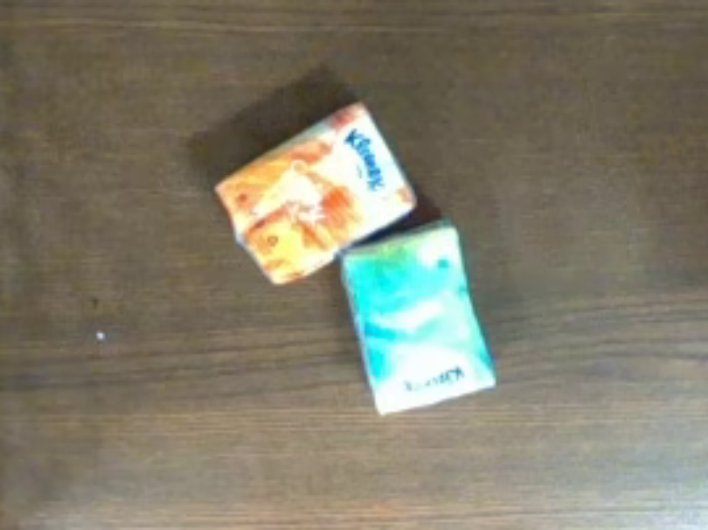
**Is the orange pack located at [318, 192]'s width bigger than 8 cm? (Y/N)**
N

